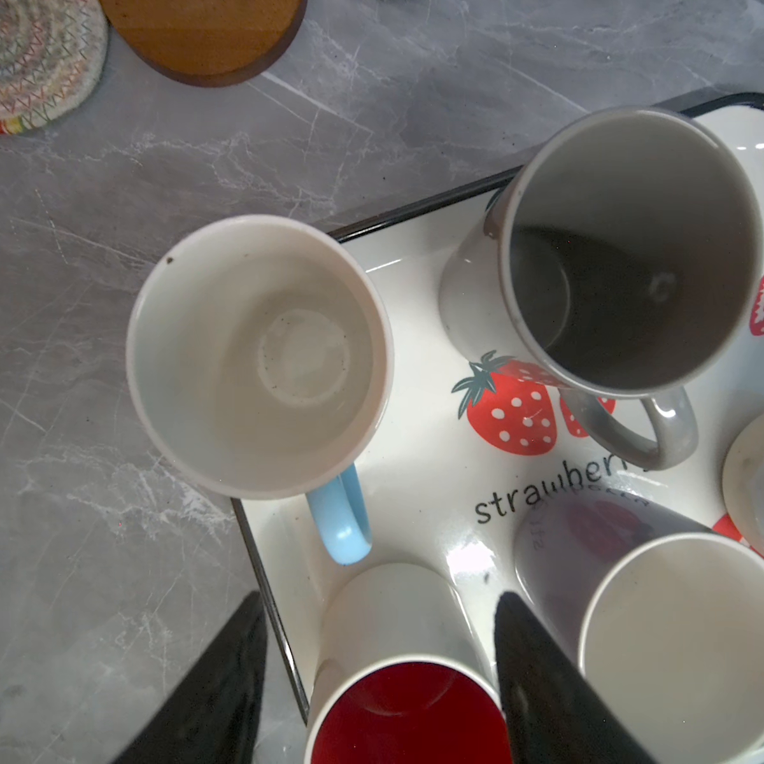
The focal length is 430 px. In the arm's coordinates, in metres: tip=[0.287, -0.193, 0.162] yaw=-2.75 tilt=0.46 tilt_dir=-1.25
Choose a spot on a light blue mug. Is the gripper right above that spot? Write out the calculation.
Light blue mug: at (260, 357)
Going straight down, the gripper lands at: (368, 471)
Error right in the image ≈ -0.059 m
Error up in the image ≈ 0.060 m
Image right, in the arm's axes = (cos(yaw), sin(yaw)) = (cos(-2.75), sin(-2.75)) = (-0.924, -0.382)
Image up, in the arm's axes = (-sin(yaw), cos(yaw)) = (0.382, -0.924)
Move = error right · image right + error up · image up = -0.059 · (-0.924, -0.382) + 0.060 · (0.382, -0.924) = (0.077, -0.033) m
Goal = tip + move = (0.287, -0.193) + (0.077, -0.033) = (0.364, -0.226) m
Length of the move = √(0.077² + (-0.033)²) = 0.084 m
Lined up (within 0.02 m)? 0.084 ≥ 0.02, so no
